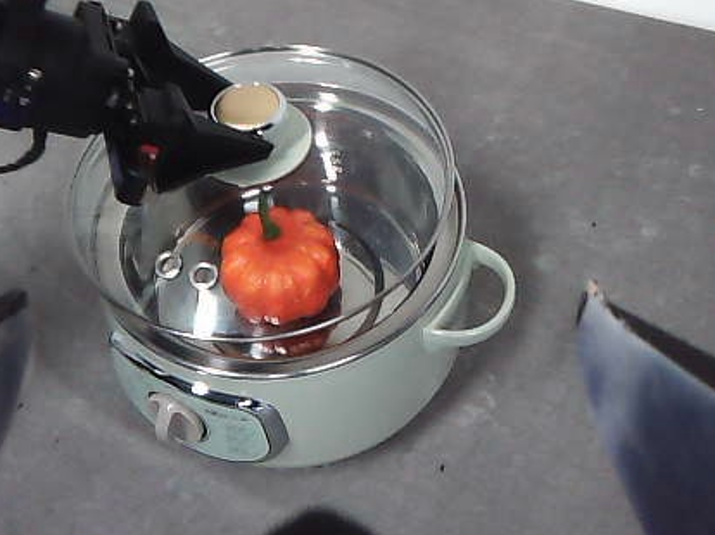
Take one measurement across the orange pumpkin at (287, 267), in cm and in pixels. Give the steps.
Actual size ≈ 8.0 cm
Opposite edges: (221, 261), (340, 272)
Size in the image = sqrt((340 - 221)^2 + (272 - 261)^2) = 120 px
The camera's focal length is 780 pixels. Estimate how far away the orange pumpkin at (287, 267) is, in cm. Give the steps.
Distance = focal length * actual size / size in the image = 780 * 8.0 / 120 = 52.0 cm
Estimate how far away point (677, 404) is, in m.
0.102
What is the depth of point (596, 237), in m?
0.626
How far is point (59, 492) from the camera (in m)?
0.514
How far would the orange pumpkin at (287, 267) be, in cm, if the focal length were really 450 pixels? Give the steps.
Distance = focal length * actual size / size in the image = 450 * 8.0 / 120 = 30.0 cm
